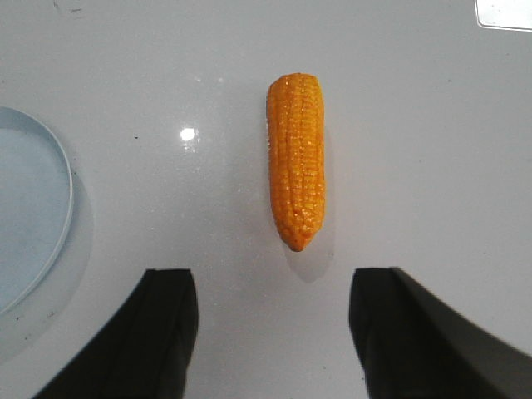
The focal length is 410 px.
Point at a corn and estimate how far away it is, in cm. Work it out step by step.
Position in the image: (297, 159)
Edges: (294, 73), (299, 251)
Size in the image = √((299 − 294)² + (251 − 73)²) = 178 px
Actual size ≈ 13.2 cm
Distance = focal length × actual size ÷ size in the image = 410 × 13.2 ÷ 178 = 30.4 cm
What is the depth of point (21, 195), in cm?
32.0
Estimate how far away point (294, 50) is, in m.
0.374
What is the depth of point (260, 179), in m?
0.324
